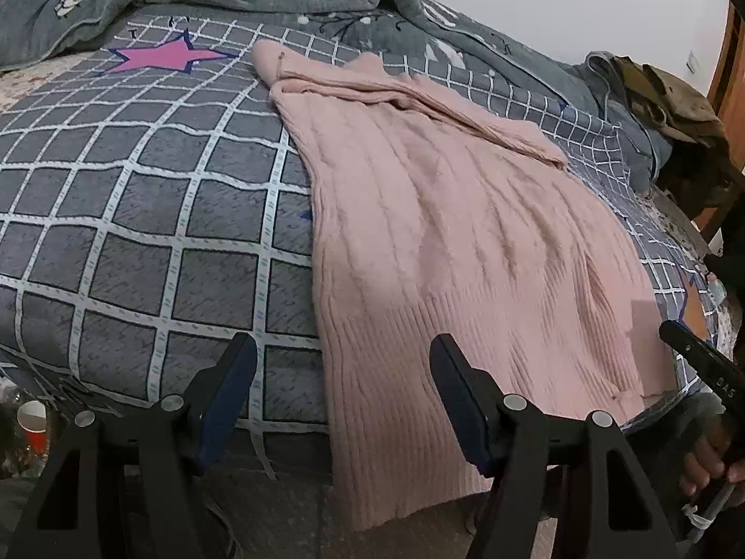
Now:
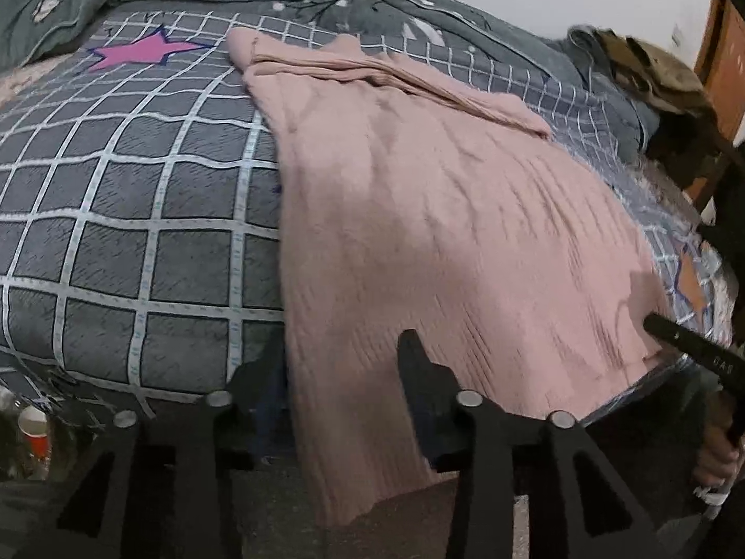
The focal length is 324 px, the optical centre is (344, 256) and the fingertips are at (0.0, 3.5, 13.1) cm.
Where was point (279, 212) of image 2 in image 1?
[306, 238]
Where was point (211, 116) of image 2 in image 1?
[237, 132]
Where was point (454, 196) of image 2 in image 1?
[474, 230]
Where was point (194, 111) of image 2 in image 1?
[220, 127]
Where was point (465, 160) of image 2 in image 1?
[486, 193]
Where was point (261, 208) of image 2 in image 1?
[288, 233]
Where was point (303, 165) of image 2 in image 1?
[330, 191]
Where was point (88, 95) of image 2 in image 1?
[110, 98]
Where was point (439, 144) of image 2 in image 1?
[461, 176]
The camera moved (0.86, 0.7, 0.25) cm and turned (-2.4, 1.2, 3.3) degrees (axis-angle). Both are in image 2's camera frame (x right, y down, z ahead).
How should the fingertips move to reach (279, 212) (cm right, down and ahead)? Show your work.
Match in image 1: (306, 238)
Lens distortion: small
With the camera's turn undone = (306, 238) rotated by (2.4, -1.2, -3.3) degrees = (298, 227)
Shift in x = 298 − 279 = 19 px
Pixels from centre = 298 − 344 = -46 px
Depth = (focal length × move right − pixels from centre × move ahead) / shift = (324 × 0.86 − (-46) × 0.25) / 19 = (278.64 − (-11.5)) / 19 = 290.14 / 19 = 15.3 cm
Right of the camera = (x − centre x) × depth / focal length = (279 − 344) × 15.3 / 324 = -3.1 cm
Down from the camera = (y − centre y) × depth / focal length = (212 − 256) × 15.3 / 324 = -2.1 cm
From the fingertips = (right, down, depth) − fingertips = (-3.1, -2.1, 15.3) − (0.0, 3.5, 13.1) = (-3.1, -5.6, 2.2) cm
Between the fingers? no
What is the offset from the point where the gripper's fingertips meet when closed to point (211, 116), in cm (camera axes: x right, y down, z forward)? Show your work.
Match in image 1: (237, 132)
Lens distortion: too large to triangulate
Estimated depth ≈ 17.8 cm
Right of the camera ≈ -8.4 cm
Down from the camera ≈ -8.8 cm
From the fingertips = (right, down, depth) − fingertips = (-8.4, -8.8, 17.8) − (0.0, 3.5, 13.1) = (-8.4, -12.3, 4.7) cm
Between the fingers? no
